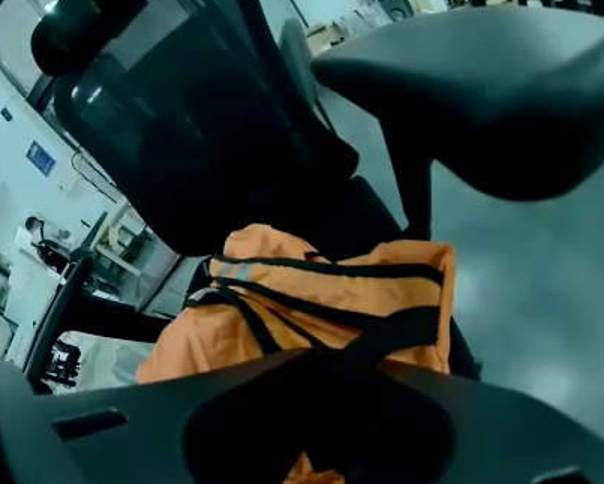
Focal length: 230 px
Question: Let me know the depth of the surface at <520, 327>.
A) 43 centimeters
B) 73 centimeters
Answer: A)

Question: depth from camera for the surface at <520, 331>
A) 43 centimeters
B) 24 centimeters
Answer: A)

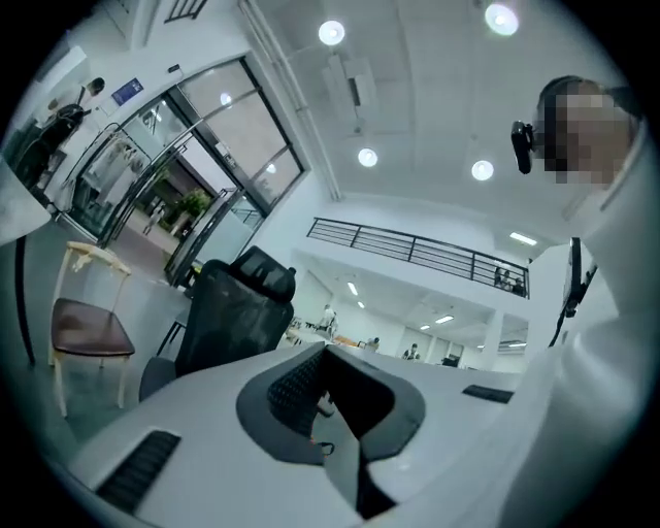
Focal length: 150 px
Question: Let me know the depth of the surface at <423, 251>.
A) 212 centimeters
B) 353 centimeters
Answer: B)

Question: depth from camera for the surface at <462, 216>
A) 253 centimeters
B) 363 centimeters
C) 521 centimeters
D) 176 centimeters
Answer: B)

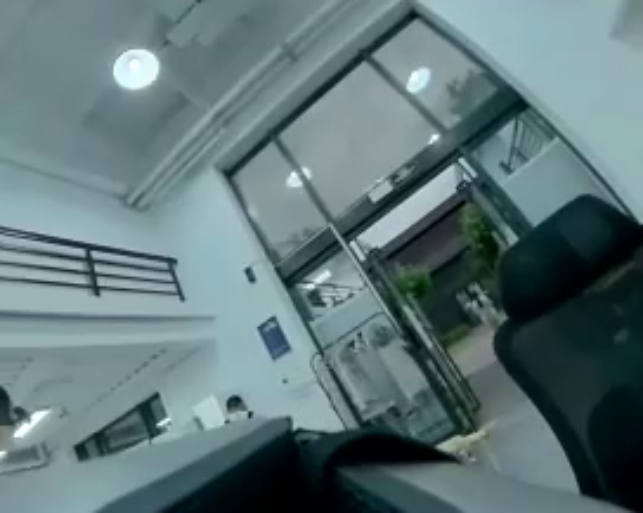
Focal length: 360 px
Question: Let me know the depth of the surface at <72, 86>.
A) 393 centimeters
B) 204 centimeters
C) 755 centimeters
Answer: A)

Question: depth from camera for the surface at <426, 334>
A) 400 centimeters
B) 221 centimeters
Answer: A)

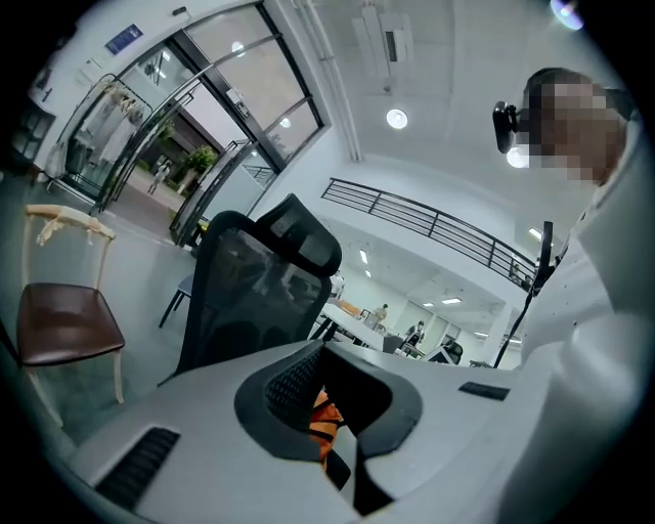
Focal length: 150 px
Question: Let me know the depth of the surface at <246, 156>.
A) 123 centimeters
B) 252 centimeters
C) 515 centimeters
D) 1053 centimeters
Answer: B)

Question: depth from camera for the surface at <248, 171>
A) 105 centimeters
B) 175 centimeters
C) 484 centimeters
D) 291 centimeters
Answer: D)

